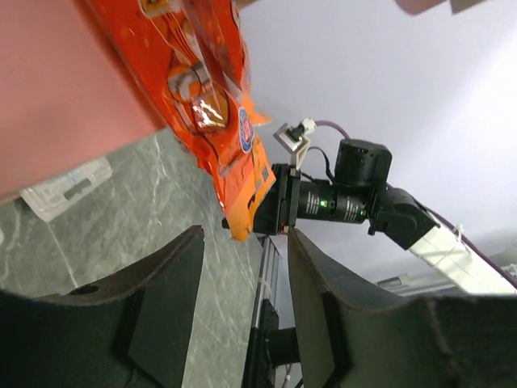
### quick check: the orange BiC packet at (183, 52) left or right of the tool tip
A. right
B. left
B

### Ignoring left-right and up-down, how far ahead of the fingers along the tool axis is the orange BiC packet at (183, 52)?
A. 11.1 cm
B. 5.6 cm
B

